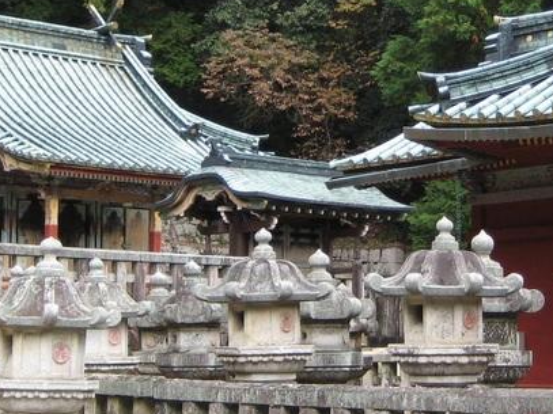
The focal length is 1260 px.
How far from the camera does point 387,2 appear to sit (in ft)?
119

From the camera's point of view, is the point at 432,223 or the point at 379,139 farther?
the point at 379,139

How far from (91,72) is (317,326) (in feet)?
68.6

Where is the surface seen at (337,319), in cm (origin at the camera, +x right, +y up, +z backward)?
(51, -94, -1055)

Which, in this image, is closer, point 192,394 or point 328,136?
point 192,394

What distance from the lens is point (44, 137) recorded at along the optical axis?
25648 mm

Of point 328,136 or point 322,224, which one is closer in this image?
point 322,224

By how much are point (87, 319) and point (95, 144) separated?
1781 centimetres

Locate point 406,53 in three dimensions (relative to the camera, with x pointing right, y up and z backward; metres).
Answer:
(3.47, 4.09, -33.30)

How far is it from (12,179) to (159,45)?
15.5 meters

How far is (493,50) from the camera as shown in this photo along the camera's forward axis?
1820 cm

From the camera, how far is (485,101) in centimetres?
1499

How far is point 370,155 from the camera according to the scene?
1735 centimetres

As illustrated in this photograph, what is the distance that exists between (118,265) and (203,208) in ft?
20.8

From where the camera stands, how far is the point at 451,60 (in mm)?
32478

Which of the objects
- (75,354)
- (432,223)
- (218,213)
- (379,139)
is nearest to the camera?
(75,354)

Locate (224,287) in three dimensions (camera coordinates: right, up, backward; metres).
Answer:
(-0.40, -0.62, -9.89)

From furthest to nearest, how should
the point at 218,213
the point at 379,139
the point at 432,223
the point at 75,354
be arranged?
the point at 379,139, the point at 432,223, the point at 218,213, the point at 75,354

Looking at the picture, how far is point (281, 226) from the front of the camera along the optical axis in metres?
25.6

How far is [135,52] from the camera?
31.9 metres

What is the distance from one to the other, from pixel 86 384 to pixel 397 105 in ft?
88.7

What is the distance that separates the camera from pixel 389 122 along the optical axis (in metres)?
36.8

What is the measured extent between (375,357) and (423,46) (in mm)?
19543
